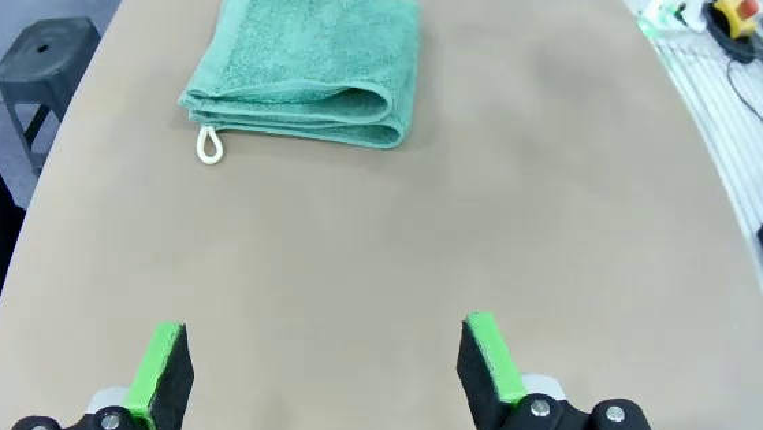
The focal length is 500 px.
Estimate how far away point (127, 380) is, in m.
0.268
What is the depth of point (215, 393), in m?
0.266
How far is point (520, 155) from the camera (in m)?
0.365
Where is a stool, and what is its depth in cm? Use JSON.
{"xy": [41, 70], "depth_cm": 111.7}
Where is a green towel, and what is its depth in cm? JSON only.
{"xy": [302, 62], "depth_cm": 38.8}
